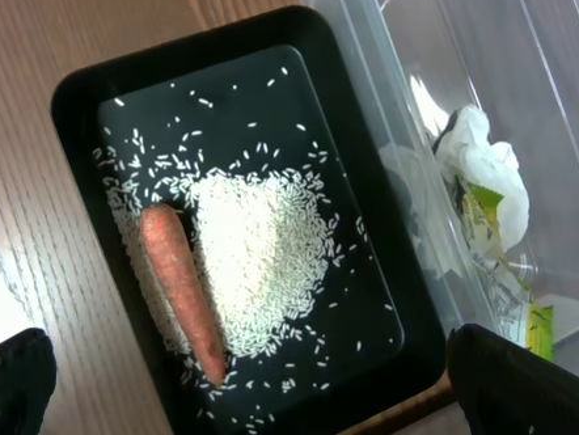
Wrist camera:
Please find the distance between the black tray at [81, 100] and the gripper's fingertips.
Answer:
Looks like 23.9cm.
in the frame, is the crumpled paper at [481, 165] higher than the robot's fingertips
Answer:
Yes.
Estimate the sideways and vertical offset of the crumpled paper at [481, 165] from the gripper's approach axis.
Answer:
Aligning the claw with the crumpled paper at [481, 165] in the gripper frame takes 17.0cm to the right and 4.1cm down.
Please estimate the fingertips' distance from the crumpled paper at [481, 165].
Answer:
It measures 27.9cm.
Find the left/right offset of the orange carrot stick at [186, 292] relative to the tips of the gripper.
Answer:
For the orange carrot stick at [186, 292]: 3.9cm to the left.
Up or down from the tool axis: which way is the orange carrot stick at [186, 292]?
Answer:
For pointing at the orange carrot stick at [186, 292], the required vertical shift in the gripper frame is down.
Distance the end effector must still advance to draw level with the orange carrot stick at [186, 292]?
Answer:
The orange carrot stick at [186, 292] is 14.8cm ahead.
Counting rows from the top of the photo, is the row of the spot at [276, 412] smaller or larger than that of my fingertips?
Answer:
The row number is larger for the spot at [276, 412].
